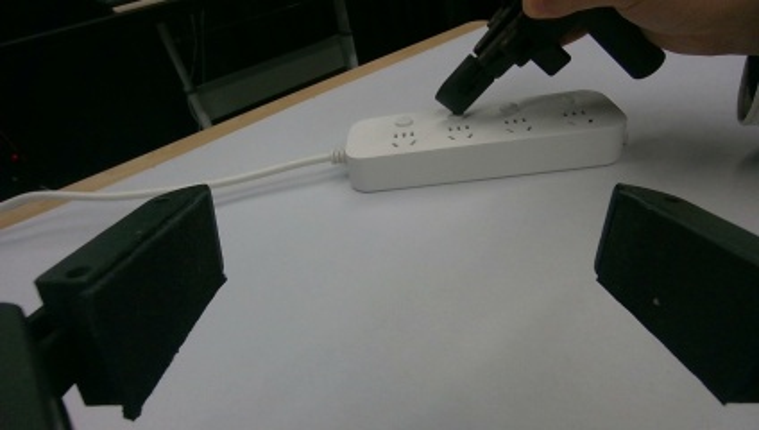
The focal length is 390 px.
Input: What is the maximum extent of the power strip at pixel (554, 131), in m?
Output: 0.197 m
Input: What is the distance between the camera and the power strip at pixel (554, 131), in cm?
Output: 27.3 cm
